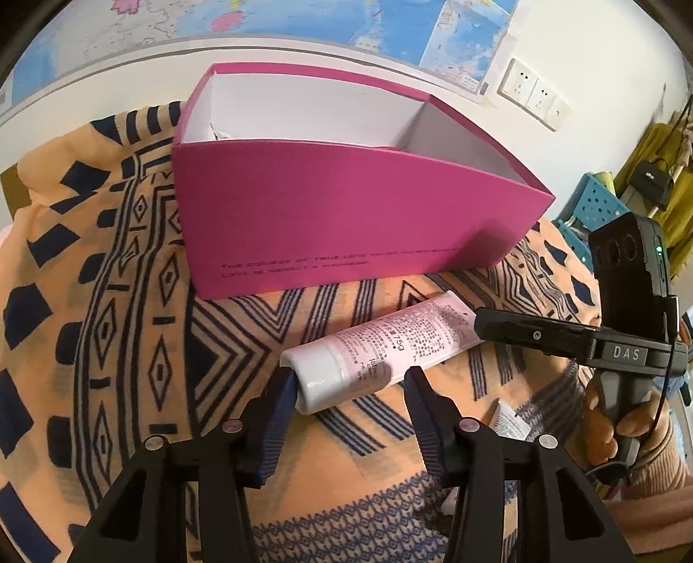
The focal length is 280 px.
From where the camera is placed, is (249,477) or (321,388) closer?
(249,477)

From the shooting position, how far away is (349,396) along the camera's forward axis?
0.391 ft

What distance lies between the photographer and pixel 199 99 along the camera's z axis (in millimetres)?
154

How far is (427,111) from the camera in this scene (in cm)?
33.0

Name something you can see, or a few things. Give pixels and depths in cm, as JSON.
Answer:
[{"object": "magenta box", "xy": [351, 220], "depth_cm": 14.9}, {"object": "patterned cloth", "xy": [127, 310], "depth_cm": 13.7}]

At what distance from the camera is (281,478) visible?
0.349 ft

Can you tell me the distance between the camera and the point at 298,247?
0.15 meters

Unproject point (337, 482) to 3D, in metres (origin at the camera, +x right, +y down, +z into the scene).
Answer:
(-0.005, 0.099, 0.111)

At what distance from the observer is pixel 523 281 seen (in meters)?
0.27

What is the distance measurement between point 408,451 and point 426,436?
66mm

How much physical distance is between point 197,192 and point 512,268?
31.2 cm

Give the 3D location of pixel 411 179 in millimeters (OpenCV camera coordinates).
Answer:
(34, -54, 136)

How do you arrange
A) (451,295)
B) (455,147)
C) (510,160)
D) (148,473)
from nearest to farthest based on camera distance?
(148,473), (451,295), (510,160), (455,147)

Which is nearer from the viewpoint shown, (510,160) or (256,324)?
(256,324)

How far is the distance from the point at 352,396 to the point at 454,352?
0.252 feet

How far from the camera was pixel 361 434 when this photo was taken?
13.2 centimetres

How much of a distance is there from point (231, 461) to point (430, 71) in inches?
19.04

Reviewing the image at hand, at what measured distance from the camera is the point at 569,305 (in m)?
0.27
